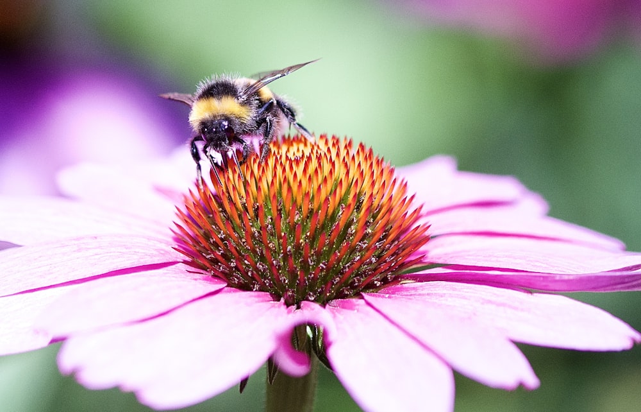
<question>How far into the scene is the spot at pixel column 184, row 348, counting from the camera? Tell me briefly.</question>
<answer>Around 12.6 centimetres.</answer>
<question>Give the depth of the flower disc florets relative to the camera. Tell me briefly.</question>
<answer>Roughly 15.4 centimetres.</answer>
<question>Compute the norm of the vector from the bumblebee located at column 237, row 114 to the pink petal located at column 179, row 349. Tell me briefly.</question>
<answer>Close to 5.1 centimetres.</answer>
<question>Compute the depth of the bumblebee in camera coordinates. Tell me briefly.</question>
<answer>Looks like 16.7 centimetres.</answer>
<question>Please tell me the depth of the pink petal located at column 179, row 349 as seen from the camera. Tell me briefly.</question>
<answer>That's 12.6 centimetres.</answer>
